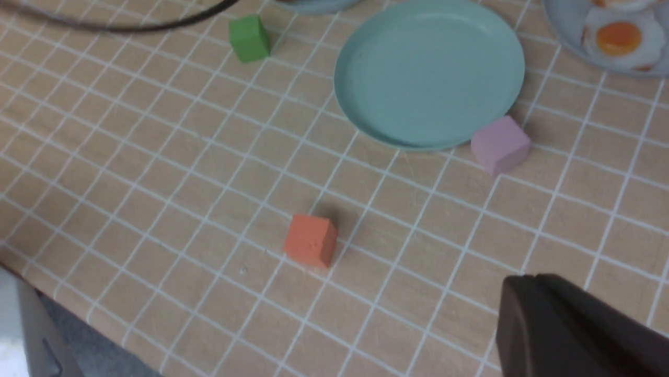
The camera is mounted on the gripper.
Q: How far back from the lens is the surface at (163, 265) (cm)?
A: 46.5cm
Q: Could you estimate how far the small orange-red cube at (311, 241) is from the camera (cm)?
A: 40.6cm
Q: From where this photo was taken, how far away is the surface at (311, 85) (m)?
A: 0.517m
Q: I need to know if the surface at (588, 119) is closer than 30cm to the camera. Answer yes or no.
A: no
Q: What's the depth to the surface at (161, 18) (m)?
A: 0.614m
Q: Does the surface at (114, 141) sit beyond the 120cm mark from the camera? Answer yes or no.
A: no
